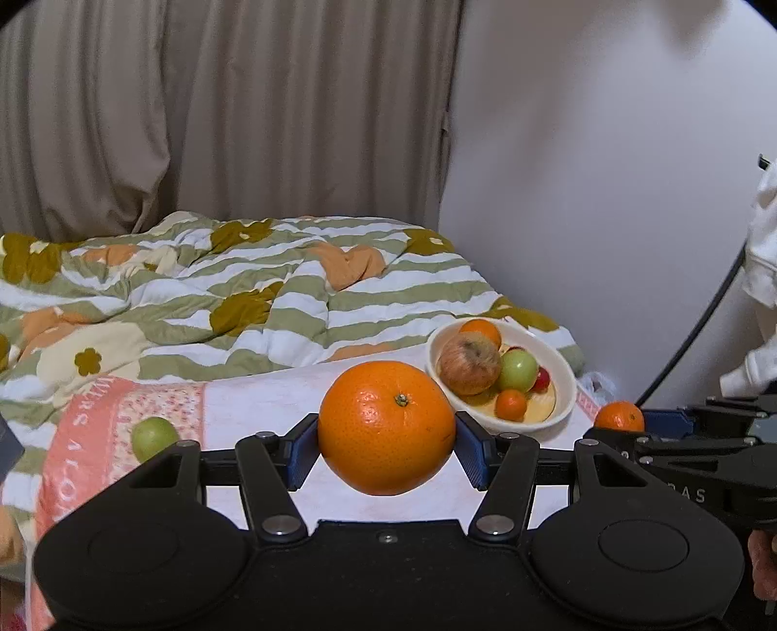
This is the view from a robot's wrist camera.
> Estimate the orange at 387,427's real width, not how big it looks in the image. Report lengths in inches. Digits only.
2.1
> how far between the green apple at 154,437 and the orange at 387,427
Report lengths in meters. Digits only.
0.264
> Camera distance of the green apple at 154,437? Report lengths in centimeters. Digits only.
27.0
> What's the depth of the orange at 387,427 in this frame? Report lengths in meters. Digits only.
0.123
